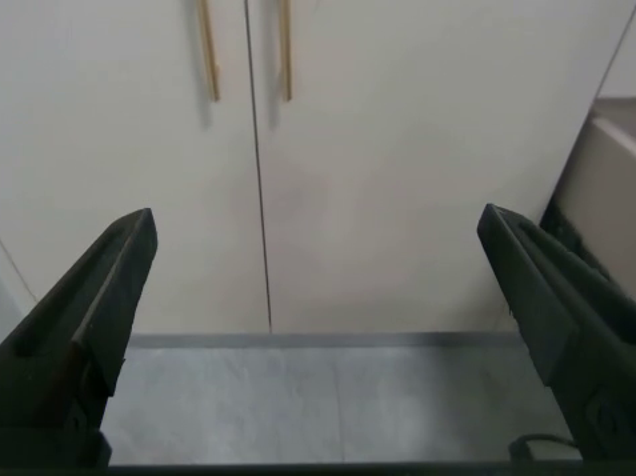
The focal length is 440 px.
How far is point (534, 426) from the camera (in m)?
0.777
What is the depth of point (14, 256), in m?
0.674
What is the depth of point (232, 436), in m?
0.776
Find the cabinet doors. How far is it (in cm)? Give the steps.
Pixel: (398, 170)
Edge pixels: (263, 164), (563, 164)
Size in the image = 563 - 263 = 300 px
Actual size: about 40.1 cm
Distance from the camera = focal length * actual size / size in the image = 440 * 40.1 / 300 = 58.8 cm
